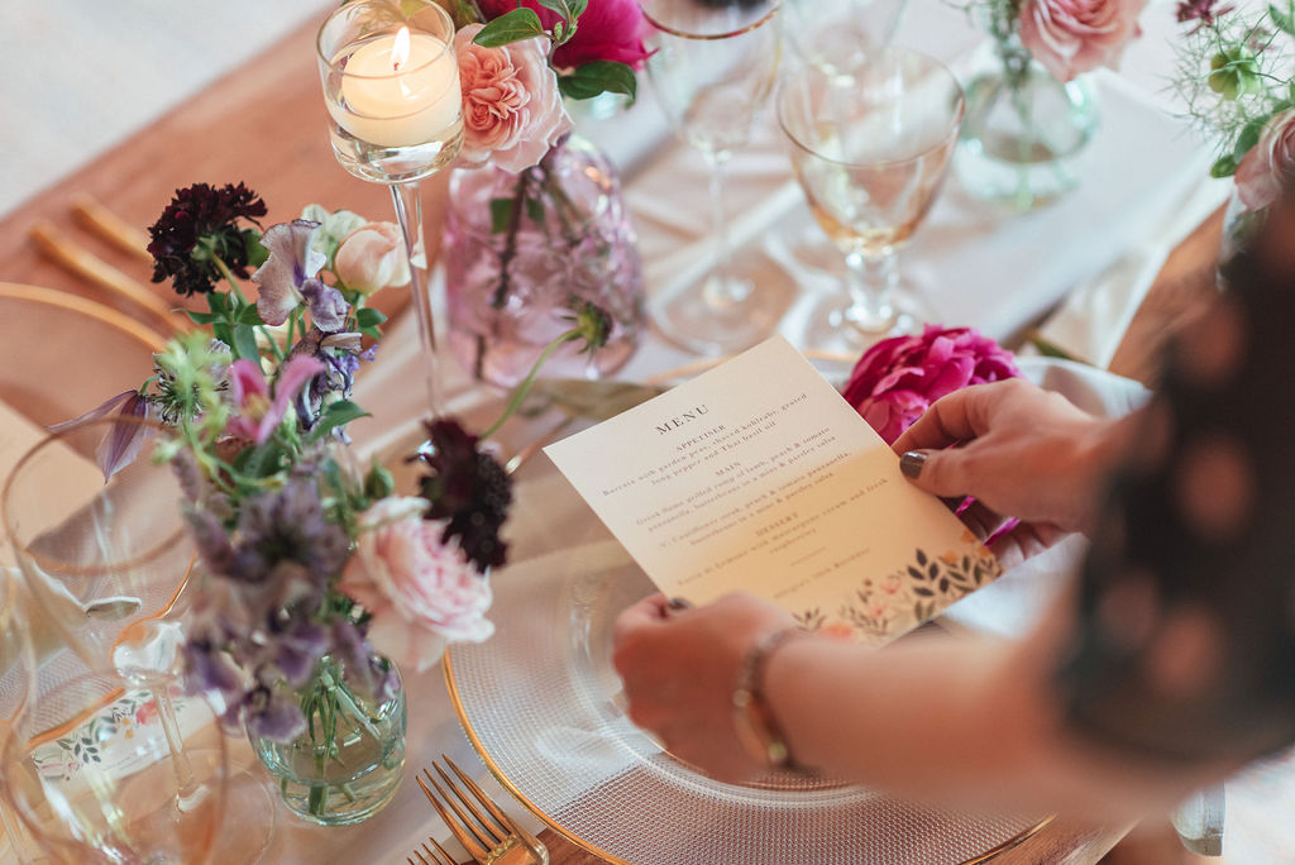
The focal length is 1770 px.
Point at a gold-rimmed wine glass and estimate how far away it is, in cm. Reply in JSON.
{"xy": [871, 175], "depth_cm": 83.2}
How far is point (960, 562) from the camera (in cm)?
67.3
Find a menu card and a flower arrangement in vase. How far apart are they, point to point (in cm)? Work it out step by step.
Menu card: at (773, 500), depth ≈ 69.1 cm
Flower arrangement in vase: at (307, 495), depth ≈ 58.0 cm
Offset in the image plane ≈ 16.0 cm
Depth offset = 69.1 - 58.0 = 11.1 cm
Distance = √(offset in the image plane² + depth offset²) = √(16.0² + 11.1²) = 19.5 cm
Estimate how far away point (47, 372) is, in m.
0.850
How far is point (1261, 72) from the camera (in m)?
0.781
